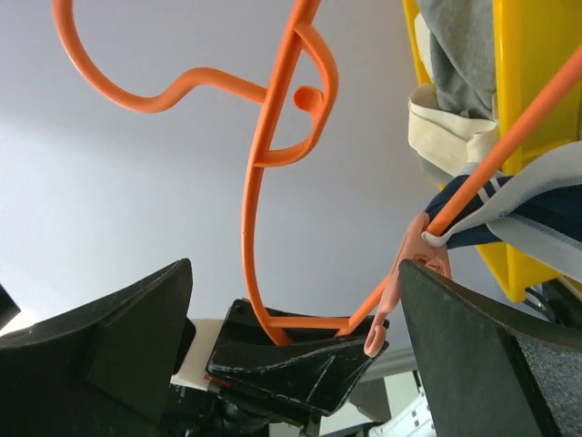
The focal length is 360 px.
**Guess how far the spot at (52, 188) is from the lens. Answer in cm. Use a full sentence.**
The spot at (52, 188) lies at roughly 61.2 cm from the camera.

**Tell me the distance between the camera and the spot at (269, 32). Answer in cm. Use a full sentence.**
The camera sees the spot at (269, 32) at a depth of 48.7 cm.

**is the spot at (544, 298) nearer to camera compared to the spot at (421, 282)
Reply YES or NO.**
NO

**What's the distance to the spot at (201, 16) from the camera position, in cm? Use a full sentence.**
The camera is separated from the spot at (201, 16) by 48.2 cm.

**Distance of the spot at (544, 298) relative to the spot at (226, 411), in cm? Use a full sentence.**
Measured point to point, the spot at (226, 411) and the spot at (544, 298) are 37.9 cm apart.

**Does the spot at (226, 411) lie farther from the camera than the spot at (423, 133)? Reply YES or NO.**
NO

